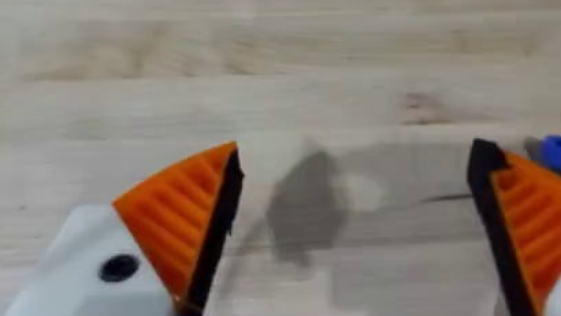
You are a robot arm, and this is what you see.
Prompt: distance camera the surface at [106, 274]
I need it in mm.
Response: 146

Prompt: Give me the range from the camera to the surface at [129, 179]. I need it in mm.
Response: 391

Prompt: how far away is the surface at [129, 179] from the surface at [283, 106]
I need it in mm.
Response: 127

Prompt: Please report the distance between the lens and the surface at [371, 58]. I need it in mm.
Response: 388

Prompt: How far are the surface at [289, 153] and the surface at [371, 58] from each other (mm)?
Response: 100

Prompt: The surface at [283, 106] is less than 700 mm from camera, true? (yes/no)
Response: Yes

